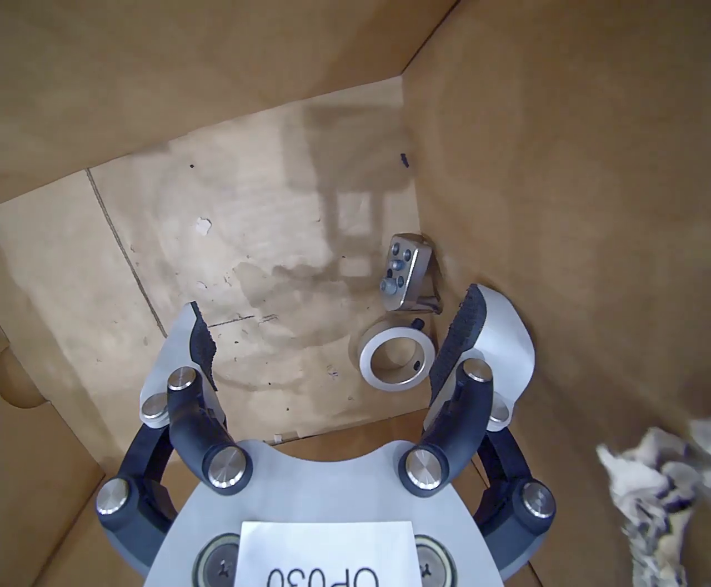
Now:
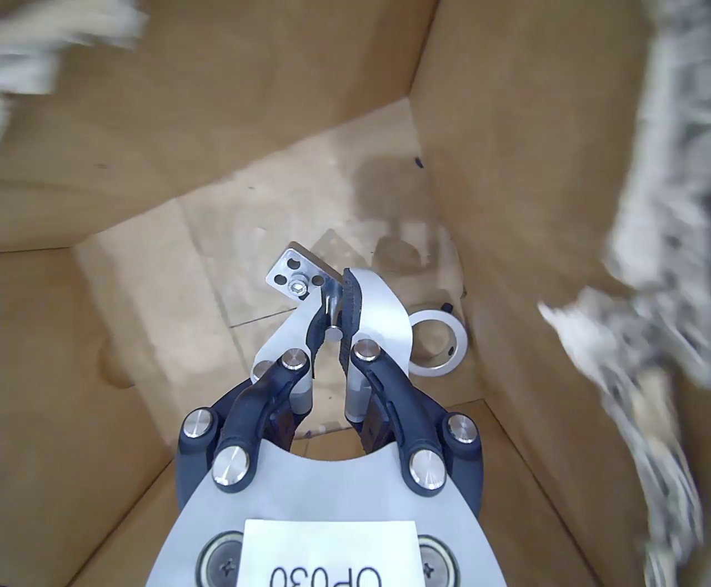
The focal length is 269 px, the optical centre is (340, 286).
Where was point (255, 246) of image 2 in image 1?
[198, 242]
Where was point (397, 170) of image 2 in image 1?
[379, 166]
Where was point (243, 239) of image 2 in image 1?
[180, 232]
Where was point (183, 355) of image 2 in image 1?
[106, 367]
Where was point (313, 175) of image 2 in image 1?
[275, 159]
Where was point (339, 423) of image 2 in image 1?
[296, 433]
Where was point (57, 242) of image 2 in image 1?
out of view
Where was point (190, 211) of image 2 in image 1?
[106, 191]
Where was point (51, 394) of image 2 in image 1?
out of view
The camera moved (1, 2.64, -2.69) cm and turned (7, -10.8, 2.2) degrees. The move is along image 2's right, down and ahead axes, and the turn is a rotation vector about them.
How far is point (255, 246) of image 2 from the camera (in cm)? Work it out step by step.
Match in image 1: (198, 242)
Lens distortion: small
With the camera's turn undone = (198, 242) rotated by (-7, 10.8, -2.2) degrees = (258, 281)
Disparity in y = 281 - 246 = 35 px
Pixels from centre = 281 - 286 = -5 px
Depth = (focal length * move down - pixels from centre * move ahead) / disparity = (269 * 2.64 - (-5) * (-2.69)) / 35 = (710.16 - 13.45) / 35 = 696.71 / 35 = 19.9 cm
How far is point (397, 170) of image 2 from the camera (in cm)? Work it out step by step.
Match in image 1: (379, 166)
Lens distortion: small
With the camera's turn undone = (379, 166) rotated by (-7, 10.8, -2.2) degrees = (426, 197)
Disparity in x = 426 - 397 = 29 px
Pixels from centre = 426 - 340 = 86 px
Depth = (focal length * move right - pixels from centre * move ahead) / disparity = (269 * 1 - 86 * (-2.69)) / 29 = (269 - (-231.34)) / 29 = 500.34 / 29 = 17.3 cm
